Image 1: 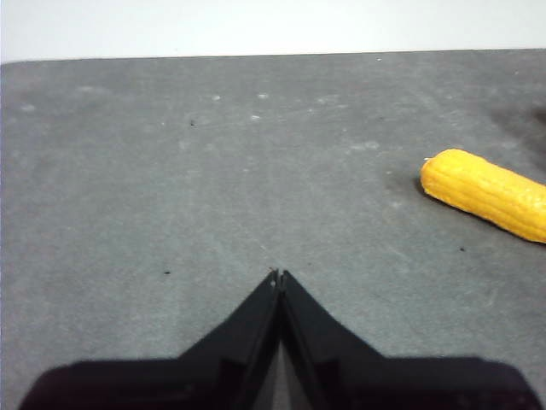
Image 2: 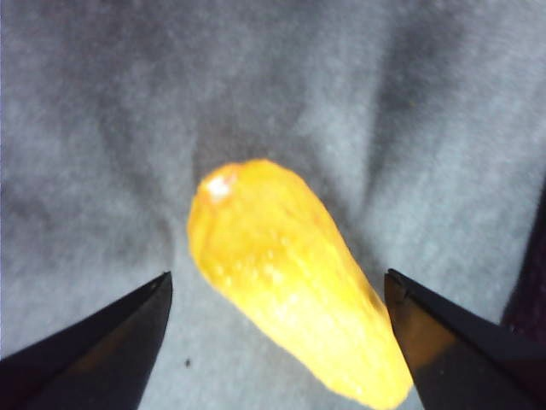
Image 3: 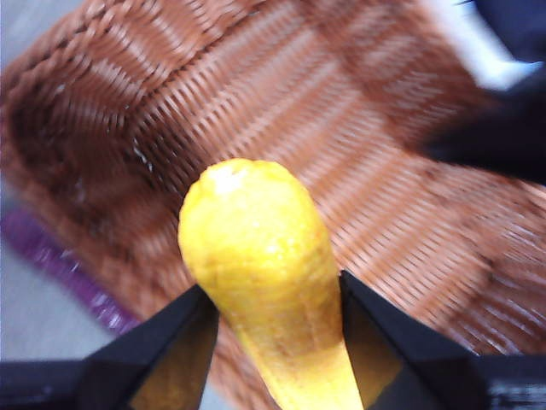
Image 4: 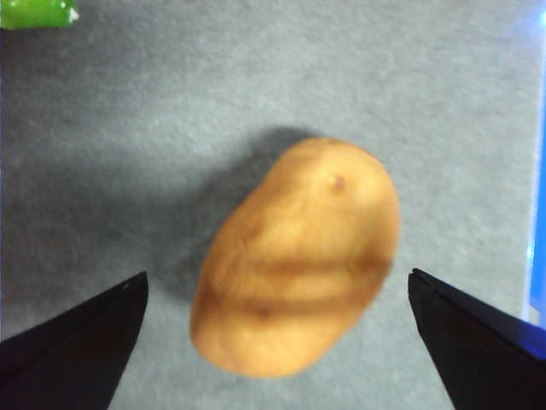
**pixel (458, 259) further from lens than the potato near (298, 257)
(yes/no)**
Yes.

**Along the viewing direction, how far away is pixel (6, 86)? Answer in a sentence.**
The depth is 16.1 cm.

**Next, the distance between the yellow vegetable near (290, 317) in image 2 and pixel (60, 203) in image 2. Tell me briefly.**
Best guess: 8.1 cm.

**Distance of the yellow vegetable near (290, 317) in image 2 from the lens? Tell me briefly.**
Depth: 11.9 cm.

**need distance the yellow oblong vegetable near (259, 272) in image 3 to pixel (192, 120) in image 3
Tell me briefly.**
Somewhere around 17.1 cm.

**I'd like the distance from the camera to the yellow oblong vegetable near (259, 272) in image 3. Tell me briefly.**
Somewhere near 9.2 cm.

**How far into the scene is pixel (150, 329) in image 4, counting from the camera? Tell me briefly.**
Roughly 18.2 cm from the viewpoint.

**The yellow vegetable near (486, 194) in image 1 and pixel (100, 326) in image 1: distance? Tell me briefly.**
Just about 29.1 cm.

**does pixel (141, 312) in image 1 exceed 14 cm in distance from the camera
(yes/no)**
Yes.

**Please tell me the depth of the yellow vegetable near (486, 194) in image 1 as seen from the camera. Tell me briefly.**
30.7 cm from the camera.

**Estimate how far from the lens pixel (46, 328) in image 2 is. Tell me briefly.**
Somewhere near 13.9 cm.

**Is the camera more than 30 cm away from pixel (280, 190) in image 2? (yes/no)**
No.

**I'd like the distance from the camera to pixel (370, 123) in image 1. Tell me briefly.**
Roughly 46.3 cm from the viewpoint.

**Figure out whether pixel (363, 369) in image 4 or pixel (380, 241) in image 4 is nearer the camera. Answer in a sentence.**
Pixel (380, 241) in image 4 is closer to the camera.

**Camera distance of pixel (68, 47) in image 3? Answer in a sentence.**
I'd estimate 20.0 cm.

